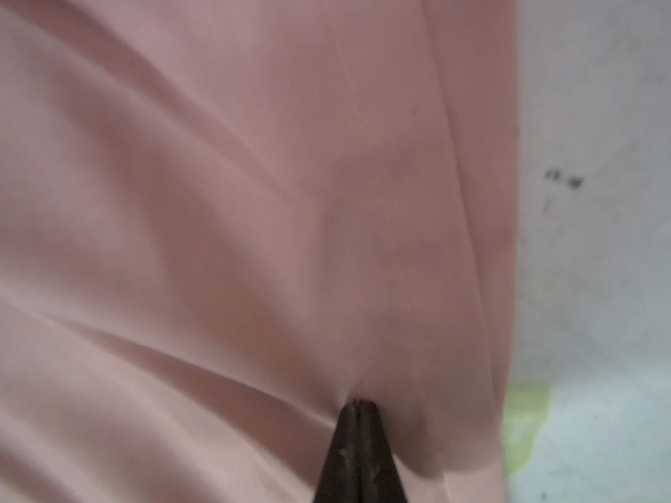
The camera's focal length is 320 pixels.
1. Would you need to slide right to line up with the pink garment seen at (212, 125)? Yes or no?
No.
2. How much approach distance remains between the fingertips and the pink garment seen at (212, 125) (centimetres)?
1 cm.
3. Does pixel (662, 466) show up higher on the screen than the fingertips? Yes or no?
No.
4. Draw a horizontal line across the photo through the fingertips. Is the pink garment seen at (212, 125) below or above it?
Above.
